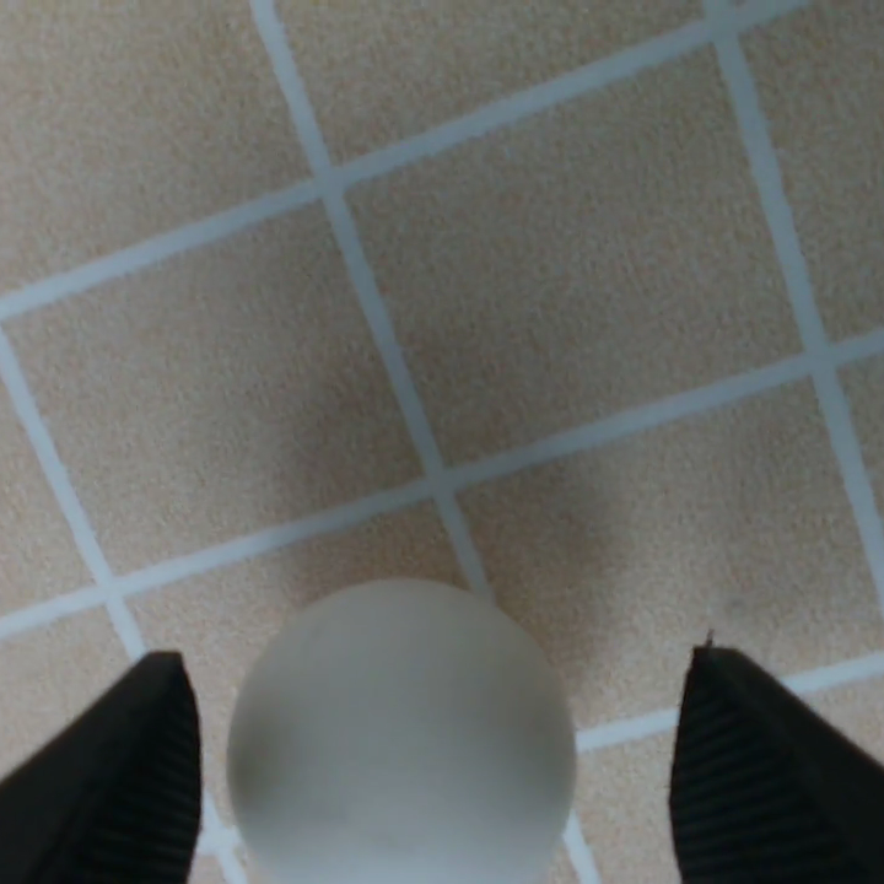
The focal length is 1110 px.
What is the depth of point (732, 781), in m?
0.10
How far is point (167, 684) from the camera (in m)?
0.10
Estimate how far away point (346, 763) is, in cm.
10.9
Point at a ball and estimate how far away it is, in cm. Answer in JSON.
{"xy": [399, 740], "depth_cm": 10.9}
